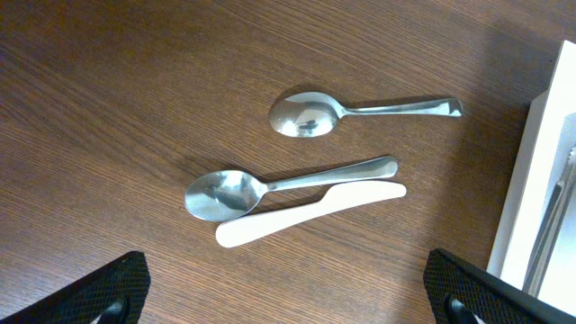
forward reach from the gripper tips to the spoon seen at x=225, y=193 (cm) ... 13
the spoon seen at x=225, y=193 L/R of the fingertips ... left
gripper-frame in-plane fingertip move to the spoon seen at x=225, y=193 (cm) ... left by 5; down by 6
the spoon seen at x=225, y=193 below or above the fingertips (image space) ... above
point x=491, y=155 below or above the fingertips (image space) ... above
